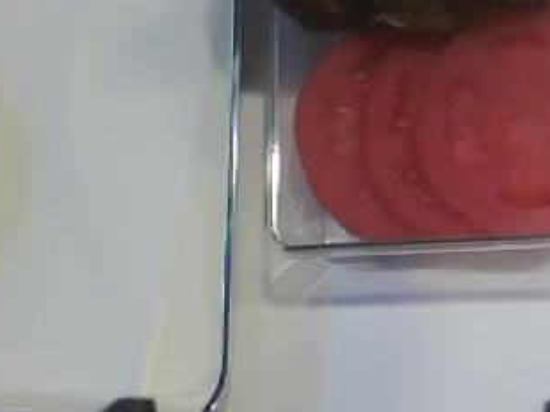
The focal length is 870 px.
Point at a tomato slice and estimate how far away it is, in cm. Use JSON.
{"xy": [529, 120], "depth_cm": 30.0}
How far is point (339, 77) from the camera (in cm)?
31.3
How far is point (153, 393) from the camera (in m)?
0.347
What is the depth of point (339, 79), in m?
0.313
